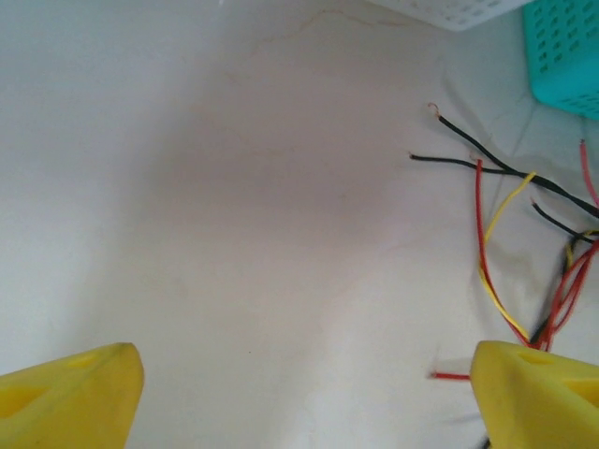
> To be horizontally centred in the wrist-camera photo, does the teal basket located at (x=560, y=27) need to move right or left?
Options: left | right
left
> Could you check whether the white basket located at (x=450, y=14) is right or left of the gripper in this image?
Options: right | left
right
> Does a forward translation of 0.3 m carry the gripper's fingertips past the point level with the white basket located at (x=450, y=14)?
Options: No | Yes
Yes
